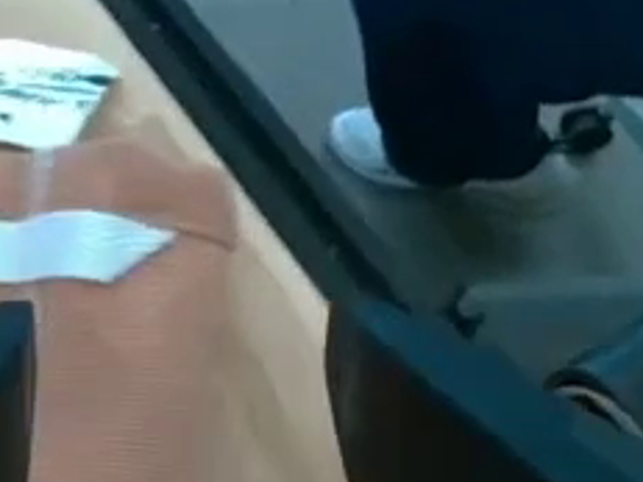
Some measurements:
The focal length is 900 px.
Comparing the white label seen at (54, 243) and the surface at (616, 480), the smaller distance from the camera belongs to the surface at (616, 480).
The distance from the camera to the surface at (477, 369) is 9 cm.
Of the two, the surface at (452, 182) and the surface at (338, 229), the one nearest the camera is the surface at (338, 229).
